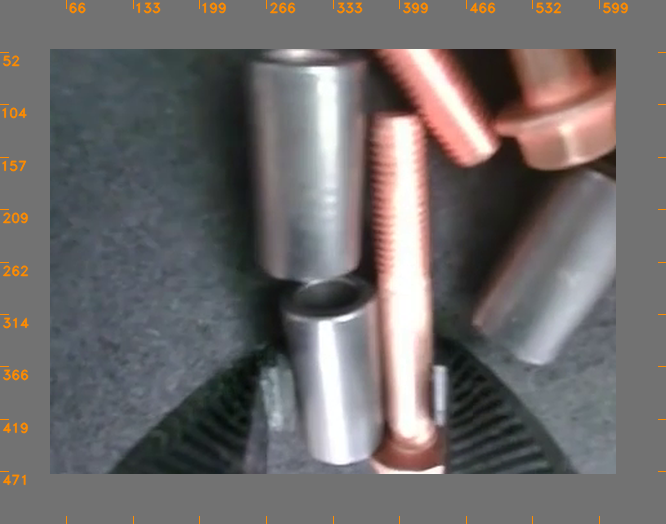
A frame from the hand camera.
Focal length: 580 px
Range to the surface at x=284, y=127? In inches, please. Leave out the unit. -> 3
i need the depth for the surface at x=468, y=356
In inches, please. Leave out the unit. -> 5
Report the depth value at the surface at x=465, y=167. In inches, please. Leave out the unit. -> 4
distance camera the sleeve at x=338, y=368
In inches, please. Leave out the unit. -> 4
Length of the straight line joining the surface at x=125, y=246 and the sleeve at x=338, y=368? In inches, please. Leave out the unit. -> 2
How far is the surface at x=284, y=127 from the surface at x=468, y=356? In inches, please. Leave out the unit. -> 2
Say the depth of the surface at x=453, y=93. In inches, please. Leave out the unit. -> 4
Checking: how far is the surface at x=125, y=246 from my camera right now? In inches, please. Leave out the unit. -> 4
